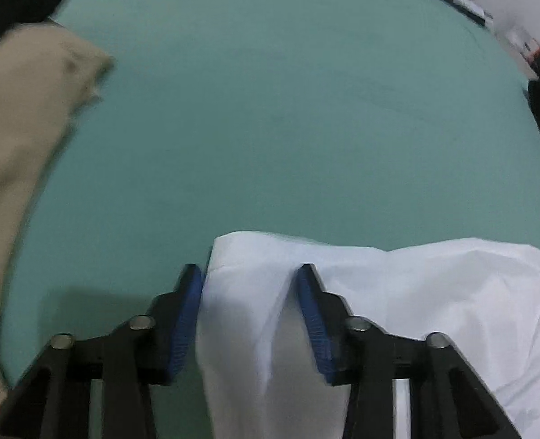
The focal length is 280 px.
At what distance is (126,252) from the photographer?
0.343ft

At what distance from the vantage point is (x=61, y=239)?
0.321ft

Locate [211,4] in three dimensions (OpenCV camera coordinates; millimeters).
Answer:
(-53, -206, 202)

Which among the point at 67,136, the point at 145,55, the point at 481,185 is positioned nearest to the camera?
the point at 67,136

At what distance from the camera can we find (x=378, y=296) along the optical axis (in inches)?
4.62

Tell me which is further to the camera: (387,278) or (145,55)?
(145,55)

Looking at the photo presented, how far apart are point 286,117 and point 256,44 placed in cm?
8.2

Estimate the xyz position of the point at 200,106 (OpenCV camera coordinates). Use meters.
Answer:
(-0.039, -0.064, 0.144)

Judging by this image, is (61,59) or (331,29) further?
(331,29)

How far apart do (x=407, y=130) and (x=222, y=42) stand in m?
0.15

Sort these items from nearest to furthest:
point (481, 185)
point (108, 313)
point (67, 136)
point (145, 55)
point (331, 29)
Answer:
point (108, 313) < point (67, 136) < point (145, 55) < point (481, 185) < point (331, 29)

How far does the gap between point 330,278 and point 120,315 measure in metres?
0.09

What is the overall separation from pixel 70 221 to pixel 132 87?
0.298 feet

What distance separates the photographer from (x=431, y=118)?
200 mm

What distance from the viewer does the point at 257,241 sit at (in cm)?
12.0

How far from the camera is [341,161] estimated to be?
0.15 meters

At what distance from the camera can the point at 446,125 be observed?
204 mm

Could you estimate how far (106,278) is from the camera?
0.10 m

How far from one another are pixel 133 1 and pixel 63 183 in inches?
8.58

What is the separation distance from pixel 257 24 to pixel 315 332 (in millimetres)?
237

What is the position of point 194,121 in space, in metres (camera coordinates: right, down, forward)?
(-0.041, -0.053, 0.139)

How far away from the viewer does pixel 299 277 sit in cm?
11.3

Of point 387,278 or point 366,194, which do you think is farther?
point 366,194
